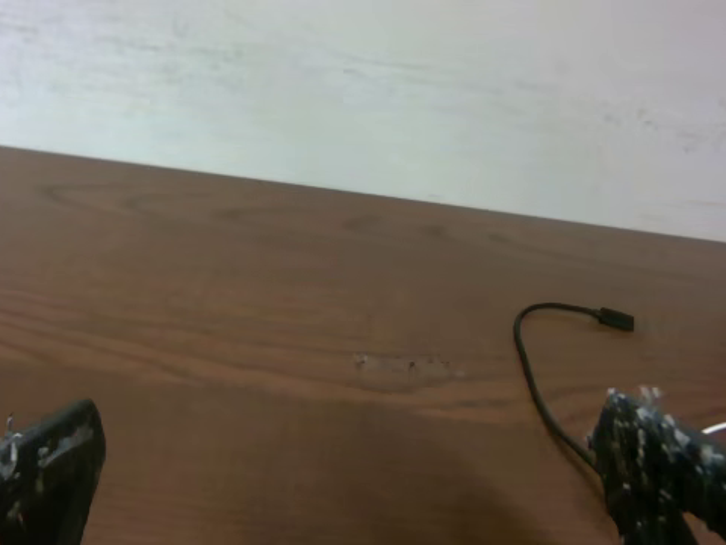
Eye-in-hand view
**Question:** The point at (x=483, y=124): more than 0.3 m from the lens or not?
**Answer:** Yes.

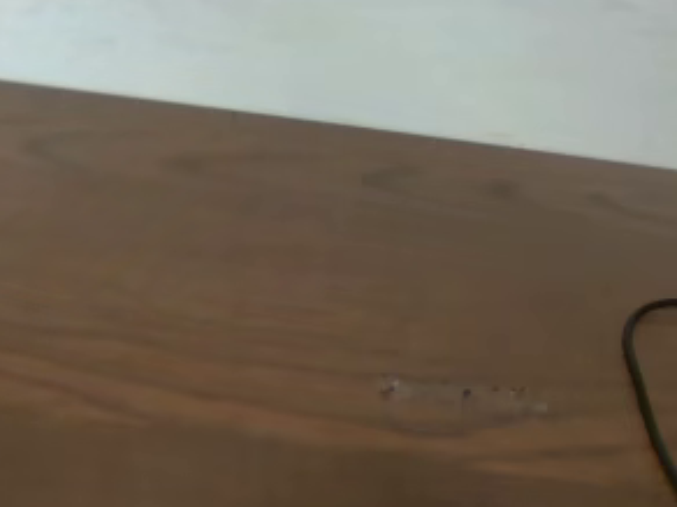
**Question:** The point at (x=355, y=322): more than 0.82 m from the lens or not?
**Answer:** No.

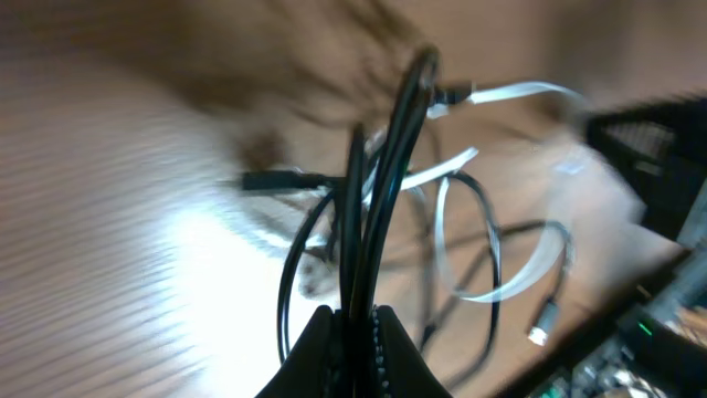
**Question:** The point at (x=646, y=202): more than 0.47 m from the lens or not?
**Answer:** No.

